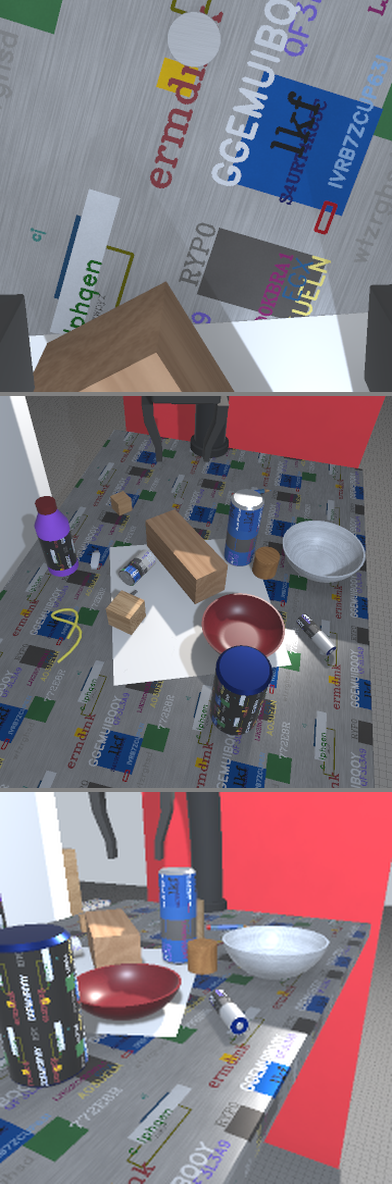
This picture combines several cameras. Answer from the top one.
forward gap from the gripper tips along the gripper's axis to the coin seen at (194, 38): 5 in.
